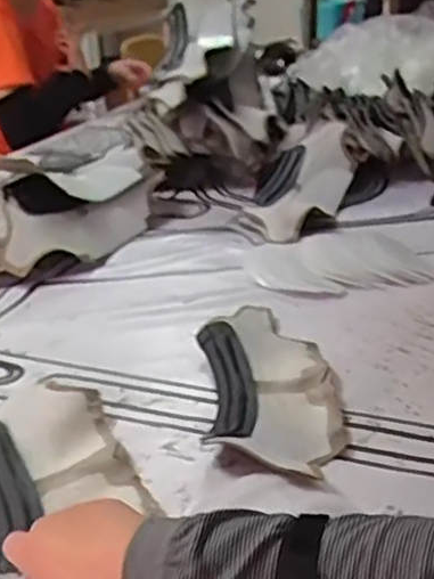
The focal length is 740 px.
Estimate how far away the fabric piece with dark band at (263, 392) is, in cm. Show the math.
Edge pixels: (269, 309), (269, 468)
Actual size ≈ 16.8 cm
Size in the image = 468 - 309 = 159 px
Depth = focal length * actual size / size in the image = 740 * 16.8 / 159 = 78.2 cm
